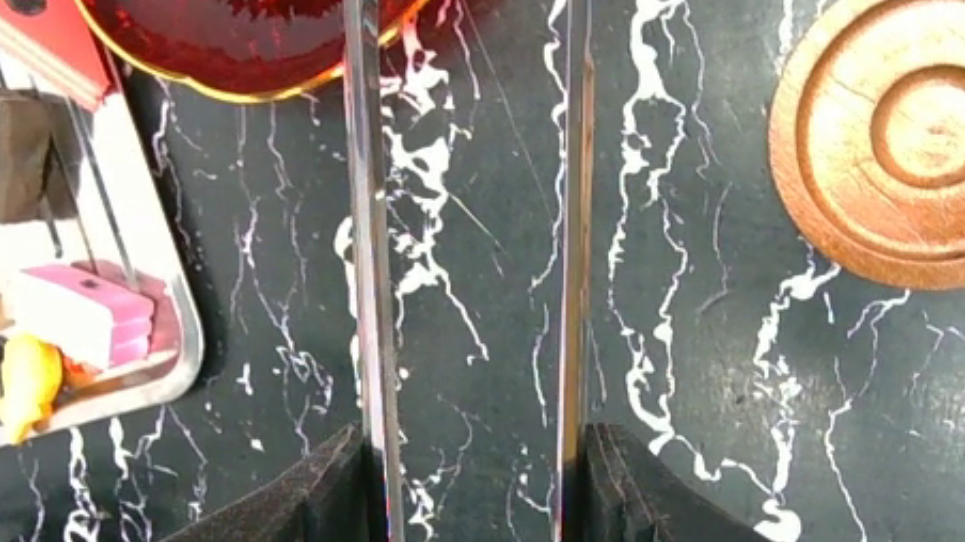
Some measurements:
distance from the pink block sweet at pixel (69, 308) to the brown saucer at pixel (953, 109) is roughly 40cm
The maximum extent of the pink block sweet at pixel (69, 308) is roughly 7cm.
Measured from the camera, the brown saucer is 28cm away.
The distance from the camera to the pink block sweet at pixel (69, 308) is 42cm.
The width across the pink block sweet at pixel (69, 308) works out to 4cm.
